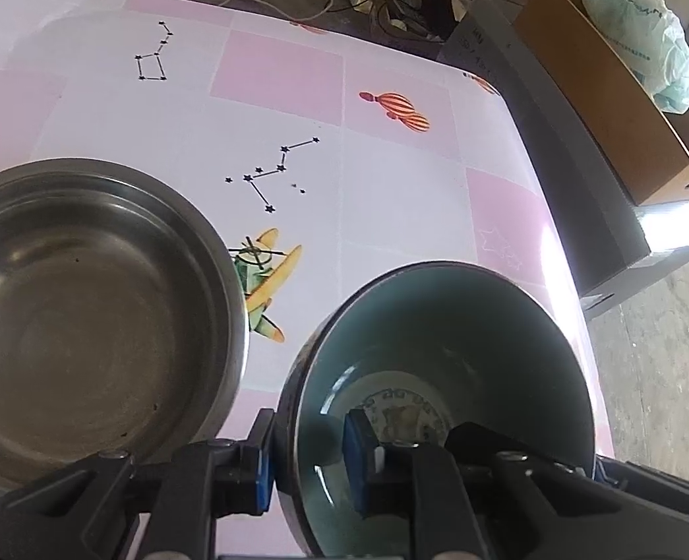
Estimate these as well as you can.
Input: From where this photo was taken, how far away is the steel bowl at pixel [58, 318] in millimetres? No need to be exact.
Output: Depth: 215 millimeters.
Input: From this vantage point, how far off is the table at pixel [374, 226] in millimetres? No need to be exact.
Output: Its depth is about 321 millimeters.
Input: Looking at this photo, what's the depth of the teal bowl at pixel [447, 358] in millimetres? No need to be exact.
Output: The camera is 182 millimeters from the teal bowl at pixel [447, 358].
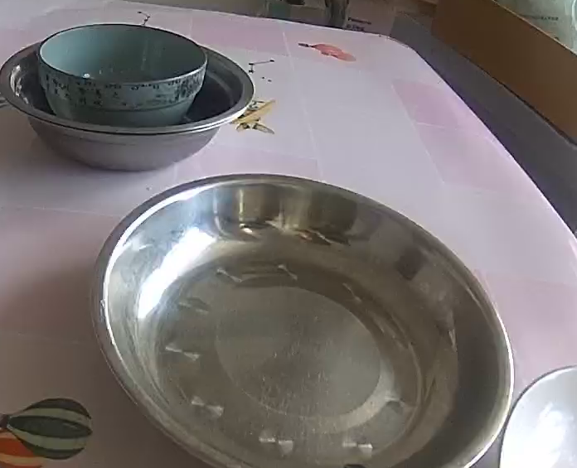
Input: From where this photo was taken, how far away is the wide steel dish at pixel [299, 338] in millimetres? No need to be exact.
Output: Depth: 308 millimeters.
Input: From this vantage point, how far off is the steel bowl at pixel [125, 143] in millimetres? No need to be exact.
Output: Its depth is about 352 millimeters.
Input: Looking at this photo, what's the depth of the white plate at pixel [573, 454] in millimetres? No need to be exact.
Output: The camera is 280 millimeters from the white plate at pixel [573, 454].
